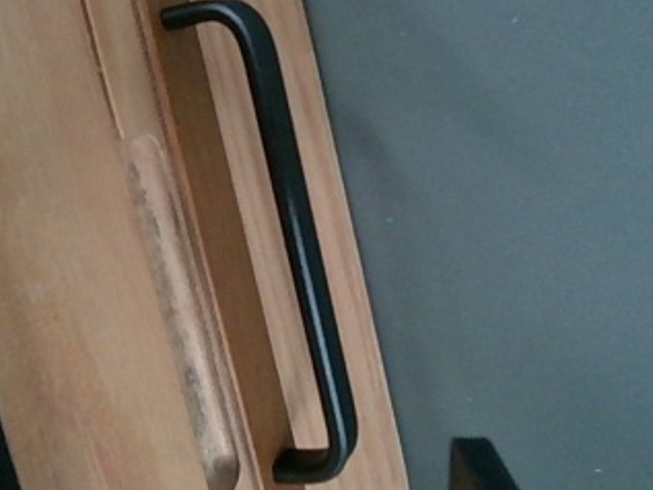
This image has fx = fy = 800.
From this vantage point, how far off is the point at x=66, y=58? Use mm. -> Depth: 200 mm.
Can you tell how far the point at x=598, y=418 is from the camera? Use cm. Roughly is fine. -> The camera is 40 cm from the point at x=598, y=418.
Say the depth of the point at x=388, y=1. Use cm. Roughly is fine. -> About 36 cm from the camera.
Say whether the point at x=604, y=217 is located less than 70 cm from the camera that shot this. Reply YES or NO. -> YES
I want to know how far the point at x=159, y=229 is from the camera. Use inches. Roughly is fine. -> It's 9 in away.
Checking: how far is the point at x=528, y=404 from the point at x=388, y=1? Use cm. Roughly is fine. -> Approximately 21 cm.
